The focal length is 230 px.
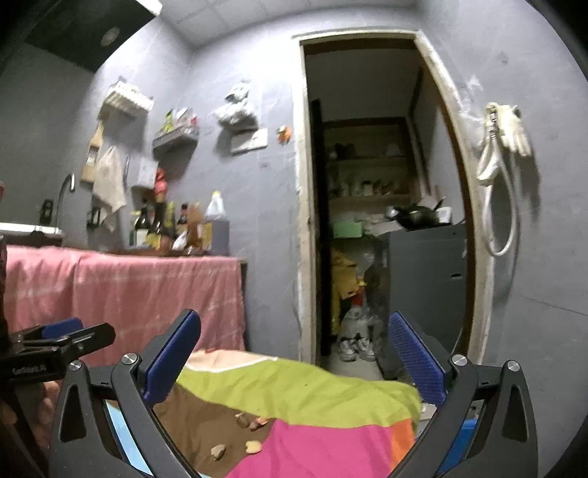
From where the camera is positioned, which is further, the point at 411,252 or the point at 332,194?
the point at 332,194

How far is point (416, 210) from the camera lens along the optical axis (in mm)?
1225

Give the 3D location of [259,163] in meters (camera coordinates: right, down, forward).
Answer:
(-0.131, -0.332, 0.874)

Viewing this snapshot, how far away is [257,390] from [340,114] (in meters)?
2.27

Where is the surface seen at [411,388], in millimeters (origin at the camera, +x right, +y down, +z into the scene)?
(211, 253, 298)

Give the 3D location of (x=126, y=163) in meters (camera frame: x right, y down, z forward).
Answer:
(-0.774, -0.379, 0.797)

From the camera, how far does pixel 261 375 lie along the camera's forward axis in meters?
0.40

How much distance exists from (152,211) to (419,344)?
1.02 m

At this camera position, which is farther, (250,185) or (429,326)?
(429,326)

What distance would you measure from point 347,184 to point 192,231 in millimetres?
1630

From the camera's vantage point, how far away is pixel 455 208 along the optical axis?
1.15 metres

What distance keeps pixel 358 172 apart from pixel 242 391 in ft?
6.77

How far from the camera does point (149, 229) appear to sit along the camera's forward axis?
31.18 inches

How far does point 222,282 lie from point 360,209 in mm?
1626

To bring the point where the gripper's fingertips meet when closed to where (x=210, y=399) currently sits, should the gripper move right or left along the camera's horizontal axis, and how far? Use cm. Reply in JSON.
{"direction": "left", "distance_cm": 14.1}

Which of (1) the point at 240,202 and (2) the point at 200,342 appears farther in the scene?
(1) the point at 240,202

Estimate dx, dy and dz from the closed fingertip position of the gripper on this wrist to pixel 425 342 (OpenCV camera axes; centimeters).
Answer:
(5.5, 0.5, -5.2)

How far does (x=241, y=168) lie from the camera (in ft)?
2.93

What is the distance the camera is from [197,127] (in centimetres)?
97.2

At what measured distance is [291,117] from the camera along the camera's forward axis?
2.783ft

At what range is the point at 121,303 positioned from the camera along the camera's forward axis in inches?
13.09

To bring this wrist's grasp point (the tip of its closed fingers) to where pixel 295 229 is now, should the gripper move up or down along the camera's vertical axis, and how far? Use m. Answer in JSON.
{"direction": "up", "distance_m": 0.093}

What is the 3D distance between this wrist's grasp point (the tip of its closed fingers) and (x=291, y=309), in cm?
71.8

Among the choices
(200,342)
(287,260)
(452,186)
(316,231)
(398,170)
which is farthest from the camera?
(398,170)

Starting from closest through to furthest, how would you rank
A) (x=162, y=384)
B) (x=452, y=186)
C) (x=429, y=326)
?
(x=162, y=384)
(x=429, y=326)
(x=452, y=186)

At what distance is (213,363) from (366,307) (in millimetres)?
1426

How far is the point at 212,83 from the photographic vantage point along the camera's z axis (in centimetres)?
100.0
